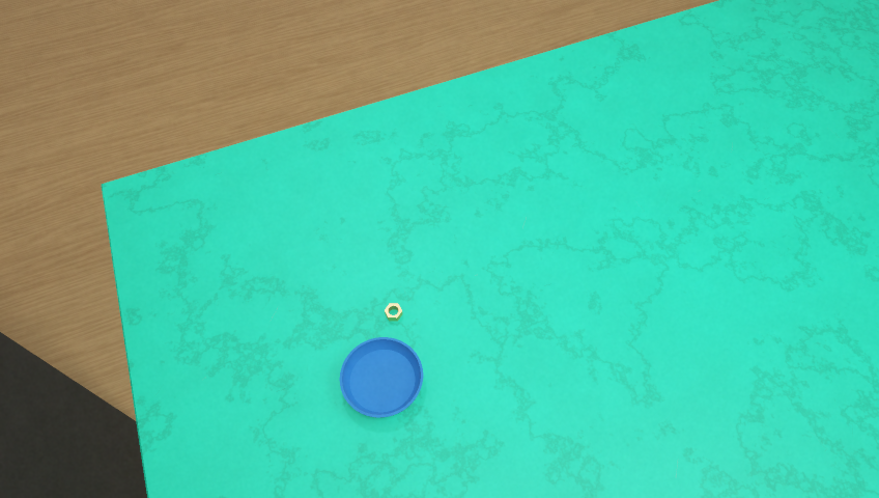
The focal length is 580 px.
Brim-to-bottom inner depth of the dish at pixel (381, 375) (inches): 0.4 in
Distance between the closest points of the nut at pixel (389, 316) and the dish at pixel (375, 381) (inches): 1.0 in
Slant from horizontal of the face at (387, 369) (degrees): 0 deg
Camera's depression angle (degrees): 57 deg
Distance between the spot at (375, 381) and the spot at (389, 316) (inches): 2.6 in
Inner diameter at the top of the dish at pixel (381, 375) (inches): 2.9 in
